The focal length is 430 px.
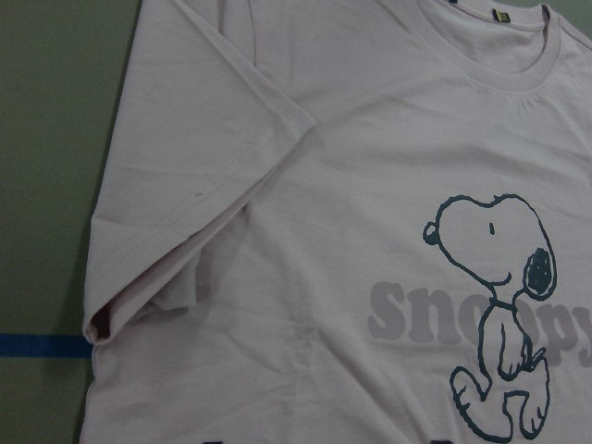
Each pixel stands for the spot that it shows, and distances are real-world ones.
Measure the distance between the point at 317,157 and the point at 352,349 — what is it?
120mm

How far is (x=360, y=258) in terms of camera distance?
269 millimetres

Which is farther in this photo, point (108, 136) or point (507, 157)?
point (507, 157)

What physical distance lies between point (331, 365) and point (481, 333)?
0.377 ft

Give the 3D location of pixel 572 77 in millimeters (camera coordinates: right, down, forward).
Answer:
(253, -135, 393)

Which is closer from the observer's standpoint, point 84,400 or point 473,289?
point 84,400

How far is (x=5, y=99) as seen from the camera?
215 mm

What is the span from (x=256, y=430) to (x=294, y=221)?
0.116 metres

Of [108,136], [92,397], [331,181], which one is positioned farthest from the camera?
[331,181]

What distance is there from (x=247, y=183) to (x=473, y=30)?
245 millimetres

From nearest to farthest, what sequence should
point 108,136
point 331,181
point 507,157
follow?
point 108,136 → point 331,181 → point 507,157

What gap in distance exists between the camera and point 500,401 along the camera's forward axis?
0.286 meters

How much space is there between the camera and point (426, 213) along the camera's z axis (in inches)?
11.69

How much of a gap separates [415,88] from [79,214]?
242 mm

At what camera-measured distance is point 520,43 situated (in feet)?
1.230

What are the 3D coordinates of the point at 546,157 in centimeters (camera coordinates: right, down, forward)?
(20.6, -5.5, 35.5)

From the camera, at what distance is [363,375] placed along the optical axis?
252mm

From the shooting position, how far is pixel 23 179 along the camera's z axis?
0.211 meters

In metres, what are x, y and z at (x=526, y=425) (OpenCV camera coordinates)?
(0.155, 0.136, 0.289)

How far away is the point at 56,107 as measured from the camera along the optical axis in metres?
0.224

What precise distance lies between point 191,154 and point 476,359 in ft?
0.738

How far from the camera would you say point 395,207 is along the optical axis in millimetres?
288

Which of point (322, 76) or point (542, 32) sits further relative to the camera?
point (542, 32)
